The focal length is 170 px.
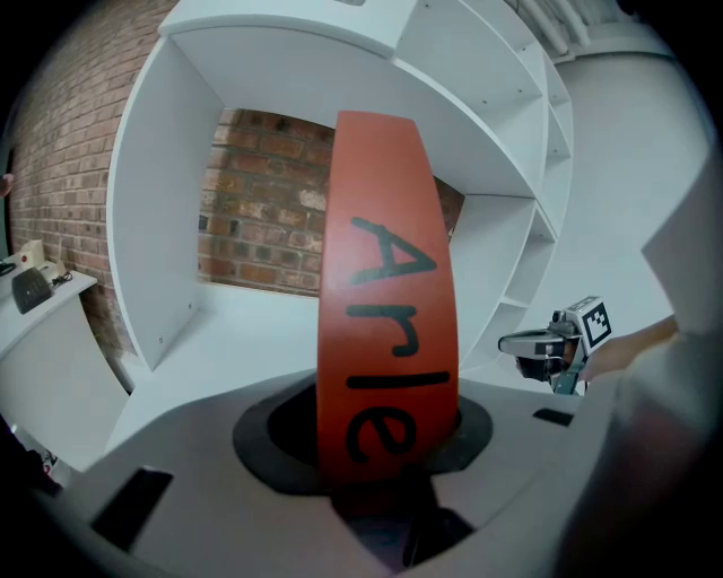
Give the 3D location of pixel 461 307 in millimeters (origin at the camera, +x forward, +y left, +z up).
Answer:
(444, -289, -59)

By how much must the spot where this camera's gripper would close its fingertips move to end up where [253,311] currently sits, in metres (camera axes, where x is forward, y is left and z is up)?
(0.312, 0.301, -0.012)

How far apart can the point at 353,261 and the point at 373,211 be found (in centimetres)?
2.4

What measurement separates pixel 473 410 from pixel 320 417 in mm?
58

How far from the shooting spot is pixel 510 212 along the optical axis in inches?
12.73

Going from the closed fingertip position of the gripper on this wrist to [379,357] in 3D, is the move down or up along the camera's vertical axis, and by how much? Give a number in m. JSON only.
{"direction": "up", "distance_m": 0.028}

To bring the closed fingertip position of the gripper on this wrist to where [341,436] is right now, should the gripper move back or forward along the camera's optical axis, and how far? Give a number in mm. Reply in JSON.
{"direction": "back", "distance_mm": 57}

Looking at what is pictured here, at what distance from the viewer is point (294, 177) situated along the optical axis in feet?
1.26

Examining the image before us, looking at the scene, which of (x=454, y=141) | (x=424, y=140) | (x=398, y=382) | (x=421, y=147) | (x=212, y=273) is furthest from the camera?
(x=212, y=273)

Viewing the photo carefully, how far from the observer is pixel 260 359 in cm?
35.2

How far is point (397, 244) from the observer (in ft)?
0.21

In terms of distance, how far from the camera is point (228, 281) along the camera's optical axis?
1.467 feet

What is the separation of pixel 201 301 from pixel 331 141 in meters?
0.55

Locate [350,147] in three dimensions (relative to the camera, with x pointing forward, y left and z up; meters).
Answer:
(0.079, 0.005, 0.078)

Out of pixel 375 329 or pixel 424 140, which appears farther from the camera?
pixel 424 140

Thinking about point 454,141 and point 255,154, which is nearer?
point 454,141

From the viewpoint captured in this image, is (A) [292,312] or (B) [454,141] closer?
(B) [454,141]

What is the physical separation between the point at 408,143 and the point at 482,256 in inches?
17.30

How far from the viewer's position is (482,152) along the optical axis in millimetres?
218

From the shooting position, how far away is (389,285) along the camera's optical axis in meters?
0.06

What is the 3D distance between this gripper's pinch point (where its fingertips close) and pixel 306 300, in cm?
38.2

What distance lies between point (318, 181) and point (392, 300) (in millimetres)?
464

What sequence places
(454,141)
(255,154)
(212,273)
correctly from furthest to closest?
1. (212,273)
2. (255,154)
3. (454,141)

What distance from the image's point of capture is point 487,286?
0.38 m

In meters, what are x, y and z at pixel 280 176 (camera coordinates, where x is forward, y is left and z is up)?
(0.372, 0.206, 0.286)

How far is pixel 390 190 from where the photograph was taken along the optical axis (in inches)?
2.77

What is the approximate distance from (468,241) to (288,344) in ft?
1.97
